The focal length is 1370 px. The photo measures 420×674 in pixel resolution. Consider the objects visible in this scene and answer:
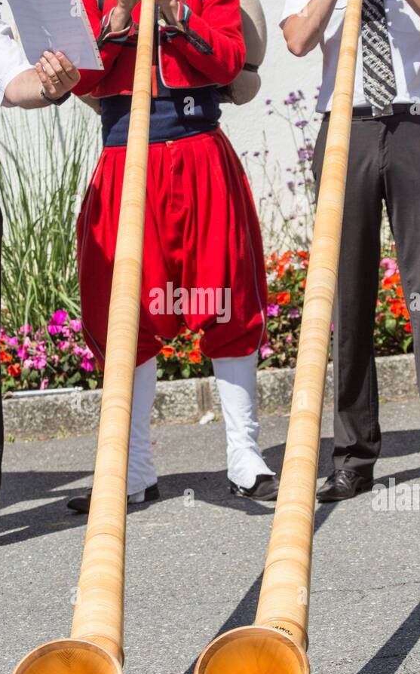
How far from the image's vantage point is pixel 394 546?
4.79 m

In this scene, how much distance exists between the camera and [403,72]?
5.41 meters

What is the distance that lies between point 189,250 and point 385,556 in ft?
4.78

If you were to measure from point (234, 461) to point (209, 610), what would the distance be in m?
1.37

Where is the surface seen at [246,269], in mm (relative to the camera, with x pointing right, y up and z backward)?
(144, 268, -5452)

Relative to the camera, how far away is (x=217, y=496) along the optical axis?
225 inches

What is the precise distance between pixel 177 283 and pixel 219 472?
112cm

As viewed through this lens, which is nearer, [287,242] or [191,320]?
[191,320]

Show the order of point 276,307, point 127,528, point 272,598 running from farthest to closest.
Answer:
point 276,307 → point 127,528 → point 272,598

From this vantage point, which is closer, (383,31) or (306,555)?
(306,555)

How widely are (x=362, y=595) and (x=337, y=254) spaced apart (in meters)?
1.25

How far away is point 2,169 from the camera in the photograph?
8.48m

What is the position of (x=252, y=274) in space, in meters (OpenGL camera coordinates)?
(0.17, 0.25, -5.52)

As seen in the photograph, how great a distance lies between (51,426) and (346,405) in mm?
2263

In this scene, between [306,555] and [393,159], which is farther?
[393,159]

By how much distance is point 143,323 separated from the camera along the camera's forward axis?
5438 mm

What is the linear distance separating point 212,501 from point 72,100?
400 centimetres

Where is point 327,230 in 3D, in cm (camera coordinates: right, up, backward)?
(31, 28, -367)

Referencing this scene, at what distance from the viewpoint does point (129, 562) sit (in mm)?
4808

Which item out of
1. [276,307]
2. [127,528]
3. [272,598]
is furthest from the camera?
[276,307]

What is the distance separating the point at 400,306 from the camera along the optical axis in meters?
7.80

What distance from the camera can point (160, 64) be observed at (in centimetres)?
529

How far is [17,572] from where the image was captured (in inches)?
190
